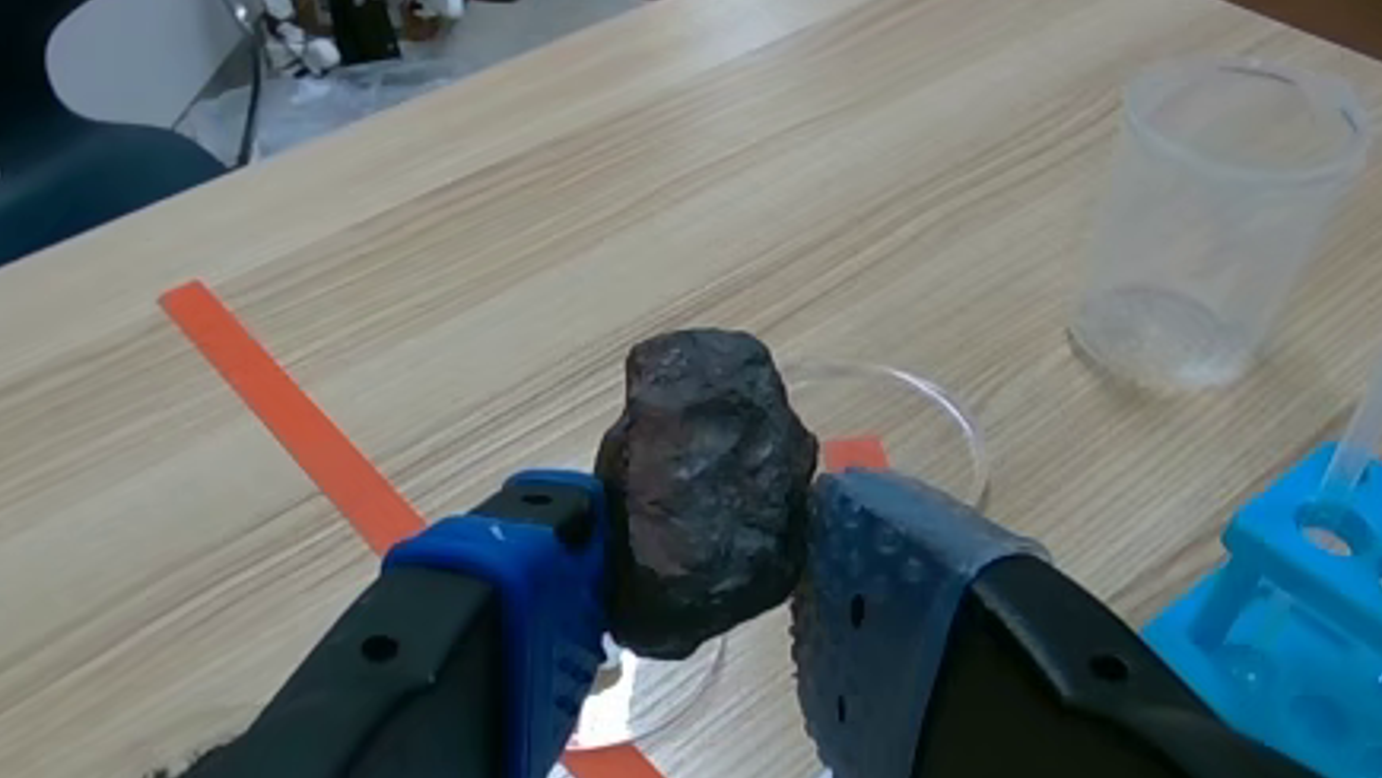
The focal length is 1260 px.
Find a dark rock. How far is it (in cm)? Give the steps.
Location: (703, 462)
Opposite edges: (706, 331), (706, 639)
Size in the image = 639 − 331 = 308 px
Physical size ≈ 3.5 cm
Depth = focal length × physical size / size in the image = 1260 × 3.5 / 308 = 14.3 cm
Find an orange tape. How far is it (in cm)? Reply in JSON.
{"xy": [621, 776], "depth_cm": 35.2}
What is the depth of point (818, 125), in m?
0.577
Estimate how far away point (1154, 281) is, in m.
0.426
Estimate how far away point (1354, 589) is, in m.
0.297
